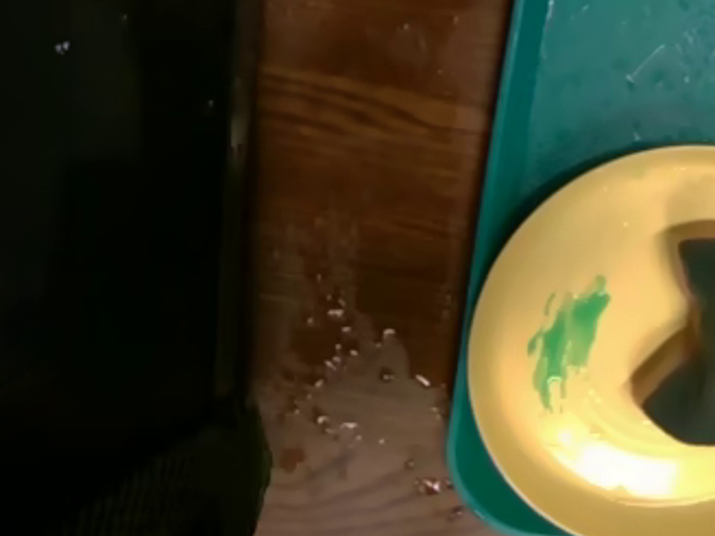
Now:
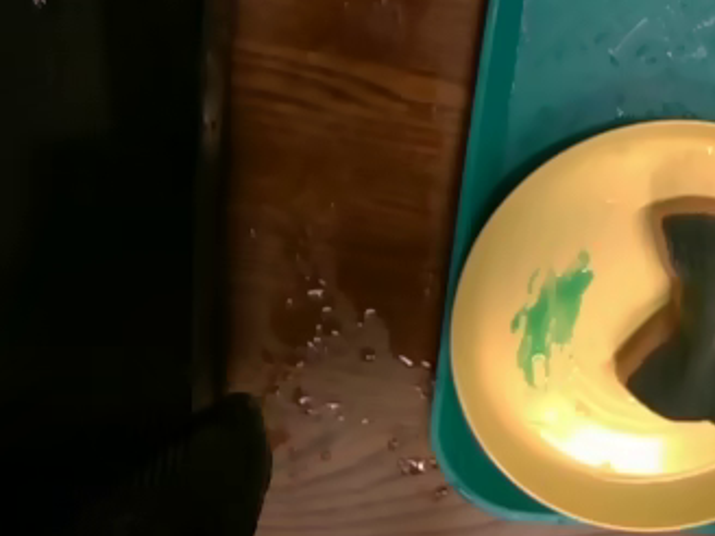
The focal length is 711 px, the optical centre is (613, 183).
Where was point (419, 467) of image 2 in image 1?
[435, 487]
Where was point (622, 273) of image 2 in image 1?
[638, 296]
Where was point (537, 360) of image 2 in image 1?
[553, 382]
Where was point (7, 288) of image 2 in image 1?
[37, 306]
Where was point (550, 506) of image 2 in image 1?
[564, 529]
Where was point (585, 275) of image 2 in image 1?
[601, 298]
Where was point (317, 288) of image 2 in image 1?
[337, 308]
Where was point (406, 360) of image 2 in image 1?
[423, 381]
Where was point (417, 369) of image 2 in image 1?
[434, 390]
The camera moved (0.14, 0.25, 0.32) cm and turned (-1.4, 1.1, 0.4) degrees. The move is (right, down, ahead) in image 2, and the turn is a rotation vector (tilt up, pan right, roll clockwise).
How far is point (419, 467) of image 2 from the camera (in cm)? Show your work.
Match in image 1: (435, 487)
Lens distortion: small
Without the rotation = (435, 487) rotated by (1.4, -1.1, -0.4) degrees = (424, 469)
Shift in x = 424 - 419 = 5 px, too small to triangulate
Depth ≈ 32.2 cm
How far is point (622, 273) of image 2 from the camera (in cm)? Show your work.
Match in image 1: (638, 296)
Lens distortion: small
Without the rotation = (638, 296) rotated by (1.4, -1.1, -0.4) degrees = (625, 278)
Shift in y = 278 - 273 = 5 px, too small to triangulate
Depth ≈ 31.6 cm
